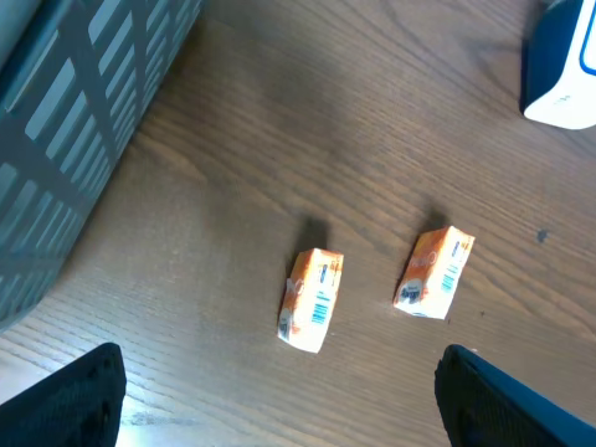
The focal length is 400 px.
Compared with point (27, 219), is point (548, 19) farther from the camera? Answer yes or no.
Yes.
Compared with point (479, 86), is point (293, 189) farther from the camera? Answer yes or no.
No.
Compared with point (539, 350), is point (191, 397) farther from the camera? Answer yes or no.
No.
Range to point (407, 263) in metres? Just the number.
0.383
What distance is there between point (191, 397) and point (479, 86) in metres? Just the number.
0.414
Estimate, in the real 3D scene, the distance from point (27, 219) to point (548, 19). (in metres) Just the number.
0.505
